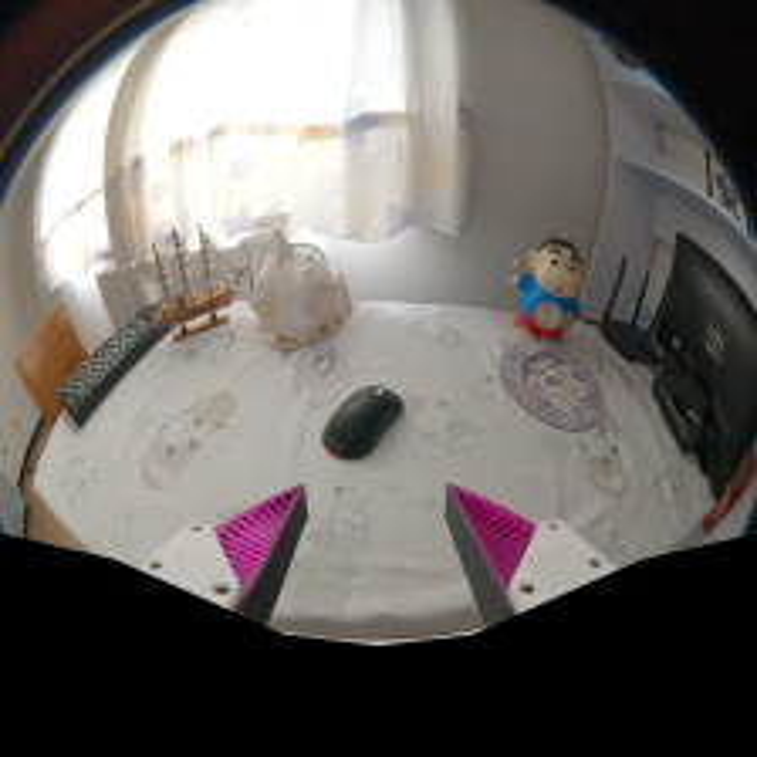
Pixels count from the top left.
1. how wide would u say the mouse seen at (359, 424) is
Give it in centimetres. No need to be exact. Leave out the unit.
6
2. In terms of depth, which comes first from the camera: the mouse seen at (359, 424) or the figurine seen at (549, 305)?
mouse
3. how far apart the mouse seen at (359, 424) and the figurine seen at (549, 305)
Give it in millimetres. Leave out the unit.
439
